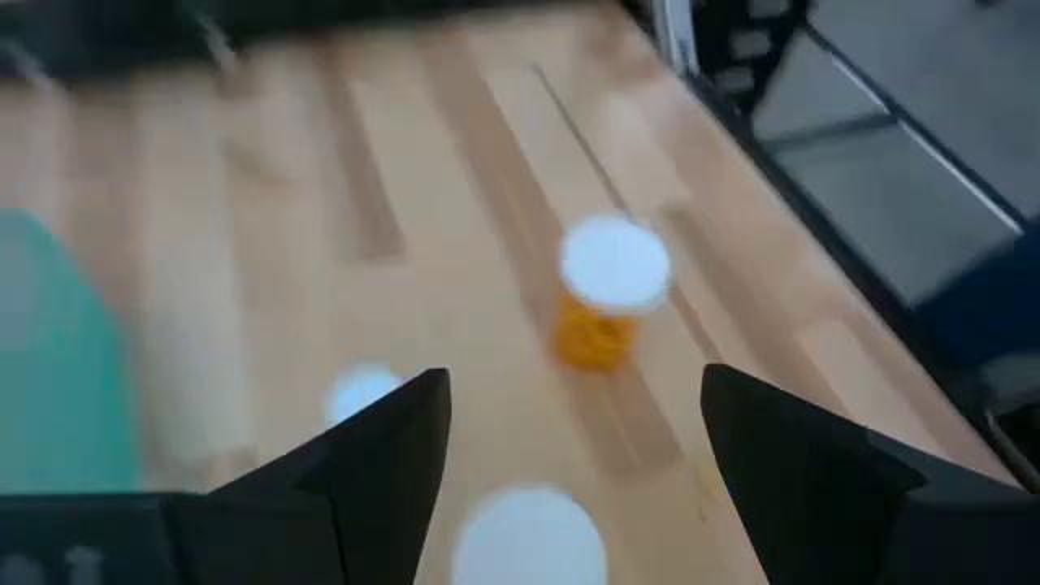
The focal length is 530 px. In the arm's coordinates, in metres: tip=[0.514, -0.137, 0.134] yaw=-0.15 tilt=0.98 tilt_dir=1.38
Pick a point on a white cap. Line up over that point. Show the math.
White cap: at (615, 265)
Where the gripper would land: (546, 484)
Offset right in the picture ~ 0.030 m
Offset up in the picture ~ 0.087 m
Picture right, in the arm's axes = (cos(yaw), sin(yaw)) = (cos(-0.15), sin(-0.15)) = (0.989, -0.149)
Picture up, in the arm's axes = (-sin(yaw), cos(yaw)) = (0.149, 0.989)
Move = offset right * picture right + offset up * picture up = 0.030 * (0.989, -0.149) + 0.087 * (0.149, 0.989) = (0.043, 0.082) m
Target = tip + move = (0.514, -0.137) + (0.043, 0.082) = (0.557, -0.055) m
Distance to move = sqrt(0.043**2 + 0.082**2) = 0.093 m
Lined up to begin with (within 0.02 m)? 0.093 >= 0.02, so no
